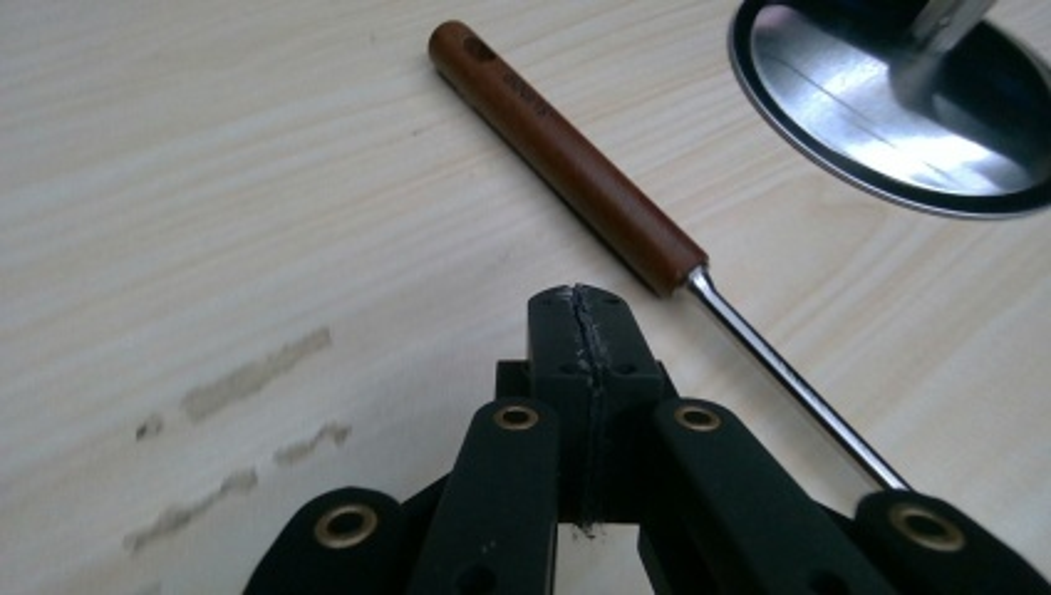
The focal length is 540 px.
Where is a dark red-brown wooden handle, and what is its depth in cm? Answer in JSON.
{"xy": [658, 251], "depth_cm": 15.5}
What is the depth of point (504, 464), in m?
0.062
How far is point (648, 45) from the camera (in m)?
0.222
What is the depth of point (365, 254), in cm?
16.0
